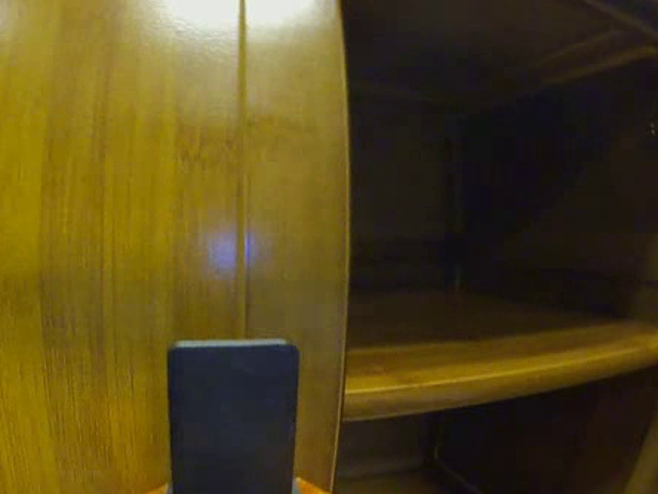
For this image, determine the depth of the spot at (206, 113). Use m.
0.133 metres

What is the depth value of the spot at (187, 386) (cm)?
9.7 centimetres

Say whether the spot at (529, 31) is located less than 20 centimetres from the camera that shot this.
no

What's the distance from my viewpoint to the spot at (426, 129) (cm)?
54.6 centimetres

